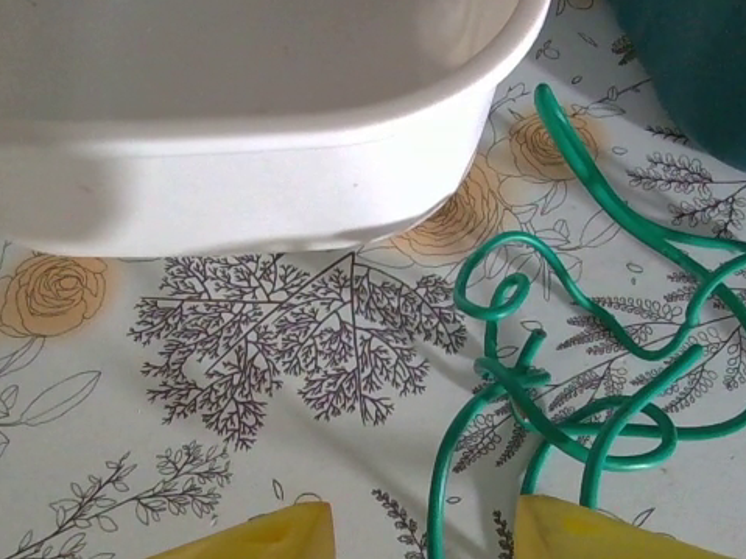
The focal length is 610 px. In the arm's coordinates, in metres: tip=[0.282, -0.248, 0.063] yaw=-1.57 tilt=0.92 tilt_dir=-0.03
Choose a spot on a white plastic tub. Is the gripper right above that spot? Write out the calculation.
White plastic tub: at (130, 95)
Spot straight below the gripper: (415, 555)
Error right in the picture ≈ -0.088 m
Error up in the picture ≈ 0.131 m
Picture right, in the arm's axes = (cos(yaw), sin(yaw)) = (cos(-1.57), sin(-1.57)) = (0.001, -1.000)
Picture up, in the arm's axes = (-sin(yaw), cos(yaw)) = (1.000, 0.001)
Move = error right · picture right + error up · picture up = -0.088 · (0.001, -1.000) + 0.131 · (1.000, 0.001) = (0.131, 0.088) m
Goal = tip + move = (0.282, -0.248) + (0.131, 0.088) = (0.413, -0.160) m
Distance to move = √(0.131² + 0.088²) = 0.158 m
Lined up (within 0.02 m)? 0.158 ≥ 0.02, so no
